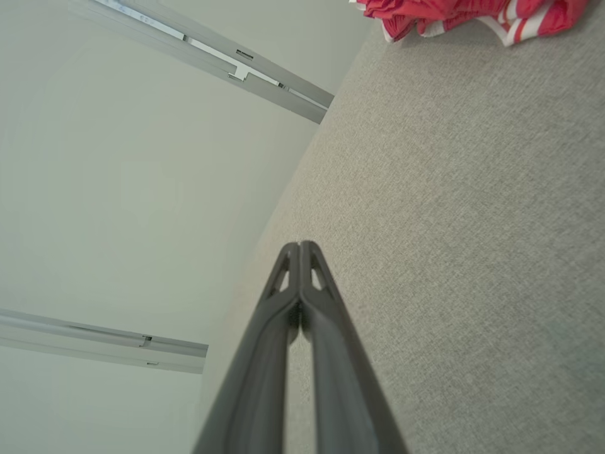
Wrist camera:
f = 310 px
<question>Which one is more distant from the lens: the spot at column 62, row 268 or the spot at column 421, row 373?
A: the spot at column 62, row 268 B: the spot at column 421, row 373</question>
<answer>A: the spot at column 62, row 268</answer>
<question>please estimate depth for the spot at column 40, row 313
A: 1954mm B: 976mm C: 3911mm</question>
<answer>B: 976mm</answer>
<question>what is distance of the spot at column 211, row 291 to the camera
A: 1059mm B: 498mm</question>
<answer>A: 1059mm</answer>
